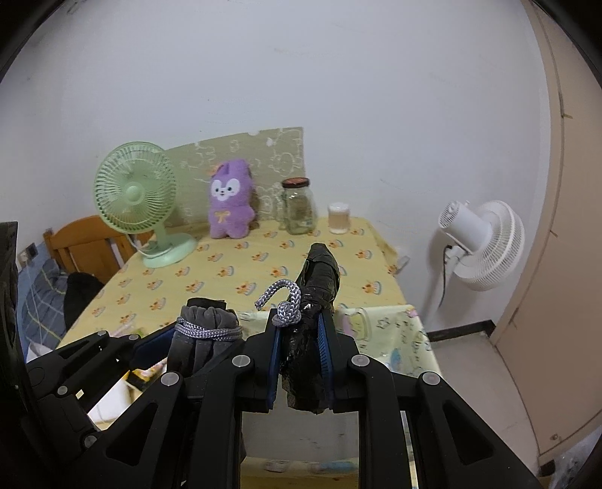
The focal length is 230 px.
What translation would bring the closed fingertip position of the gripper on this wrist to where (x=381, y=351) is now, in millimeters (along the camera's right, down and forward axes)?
(97, 75, 119)

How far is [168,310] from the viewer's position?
1.269 feet

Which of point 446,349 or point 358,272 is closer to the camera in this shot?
point 358,272

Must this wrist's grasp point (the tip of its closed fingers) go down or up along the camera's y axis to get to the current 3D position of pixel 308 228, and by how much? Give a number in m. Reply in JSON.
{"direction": "up", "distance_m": 0.115}

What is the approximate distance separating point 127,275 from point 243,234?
355mm

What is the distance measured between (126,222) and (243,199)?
31.4cm

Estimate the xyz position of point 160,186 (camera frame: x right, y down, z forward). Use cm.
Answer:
(-30.8, -15.9, 43.3)

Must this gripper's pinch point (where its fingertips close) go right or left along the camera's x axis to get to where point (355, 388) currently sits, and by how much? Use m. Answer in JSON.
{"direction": "right", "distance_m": 0.018}

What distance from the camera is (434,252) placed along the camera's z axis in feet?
2.492

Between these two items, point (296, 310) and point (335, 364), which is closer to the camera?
point (335, 364)

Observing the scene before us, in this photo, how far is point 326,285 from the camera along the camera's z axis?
0.131 m

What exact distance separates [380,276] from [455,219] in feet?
0.983

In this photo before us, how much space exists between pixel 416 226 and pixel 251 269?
1.846ft

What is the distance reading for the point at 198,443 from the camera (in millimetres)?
40

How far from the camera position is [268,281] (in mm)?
448

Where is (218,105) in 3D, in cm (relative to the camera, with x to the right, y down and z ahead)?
(-23.4, -44.3, 53.8)

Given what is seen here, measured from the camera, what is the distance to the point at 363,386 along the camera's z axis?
0.070m

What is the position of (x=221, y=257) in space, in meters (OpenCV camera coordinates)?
(-0.189, -0.001, 0.546)

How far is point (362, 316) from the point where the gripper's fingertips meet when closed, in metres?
0.118

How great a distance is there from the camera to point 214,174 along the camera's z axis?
0.608 metres

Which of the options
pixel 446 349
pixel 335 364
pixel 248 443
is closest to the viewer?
pixel 335 364

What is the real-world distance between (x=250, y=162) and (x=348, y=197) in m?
0.312

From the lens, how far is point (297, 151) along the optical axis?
24.16 inches

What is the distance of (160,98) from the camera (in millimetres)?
506

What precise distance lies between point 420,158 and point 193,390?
759 millimetres

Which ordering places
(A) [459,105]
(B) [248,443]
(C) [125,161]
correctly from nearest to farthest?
(B) [248,443] → (C) [125,161] → (A) [459,105]

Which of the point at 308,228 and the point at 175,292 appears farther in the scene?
the point at 308,228
